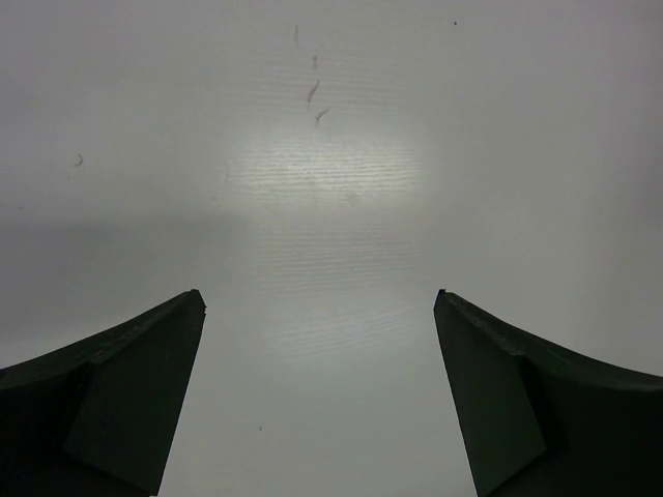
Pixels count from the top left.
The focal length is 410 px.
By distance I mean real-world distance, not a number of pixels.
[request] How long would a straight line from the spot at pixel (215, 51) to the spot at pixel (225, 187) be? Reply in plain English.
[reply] The actual distance between the spot at pixel (215, 51) and the spot at pixel (225, 187) is close to 9.1 centimeters.
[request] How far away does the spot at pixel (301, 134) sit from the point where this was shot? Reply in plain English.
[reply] Measured from the camera, the spot at pixel (301, 134) is 30.2 centimeters away.
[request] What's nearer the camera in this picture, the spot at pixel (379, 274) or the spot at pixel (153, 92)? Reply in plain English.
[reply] Looking at the spot at pixel (379, 274) and the spot at pixel (153, 92), what sits nearer the lens is the spot at pixel (153, 92).
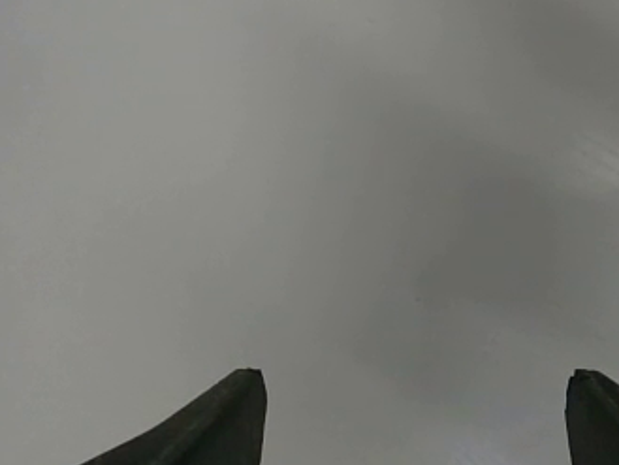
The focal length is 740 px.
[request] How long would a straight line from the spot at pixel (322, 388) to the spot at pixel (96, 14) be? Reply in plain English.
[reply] The actual distance between the spot at pixel (322, 388) and the spot at pixel (96, 14) is close to 16.9 centimeters.
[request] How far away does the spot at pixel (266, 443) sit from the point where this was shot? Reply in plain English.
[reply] Measured from the camera, the spot at pixel (266, 443) is 29.3 centimeters away.
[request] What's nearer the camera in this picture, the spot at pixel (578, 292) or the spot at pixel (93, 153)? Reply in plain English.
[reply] Looking at the spot at pixel (578, 292) and the spot at pixel (93, 153), what sits nearer the lens is the spot at pixel (578, 292).
